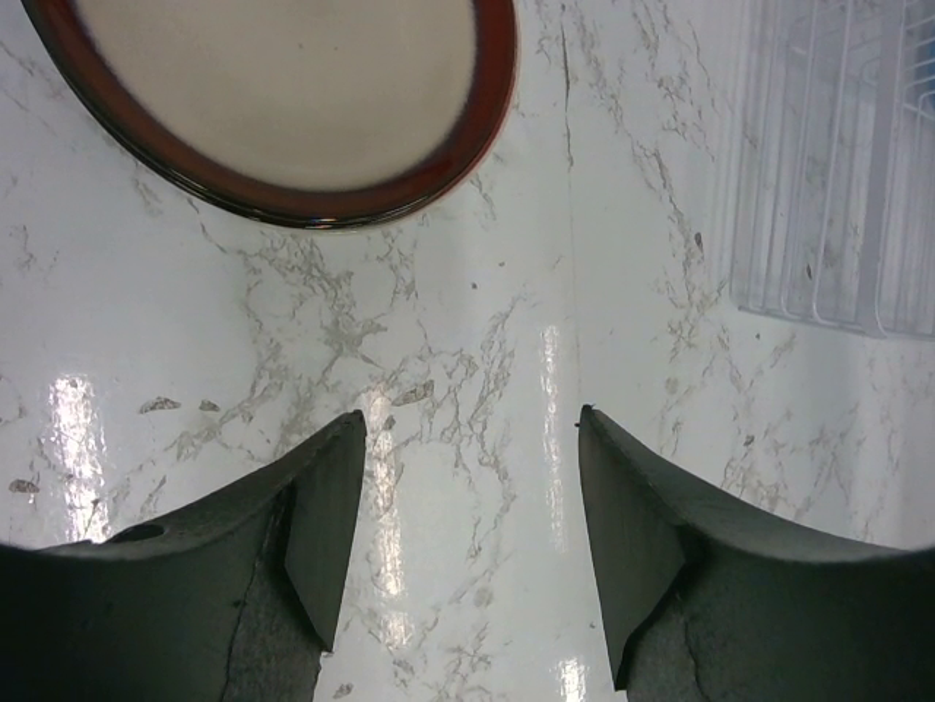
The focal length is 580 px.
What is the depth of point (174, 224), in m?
0.266
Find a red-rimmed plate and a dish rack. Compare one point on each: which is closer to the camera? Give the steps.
Red-rimmed plate: pixel (108, 57), depth: about 22.1 cm
Dish rack: pixel (836, 196), depth: about 48.3 cm
Depths: 22.1 < 48.3
Closer to the camera: red-rimmed plate
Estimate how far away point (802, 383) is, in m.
0.474
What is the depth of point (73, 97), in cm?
24.7
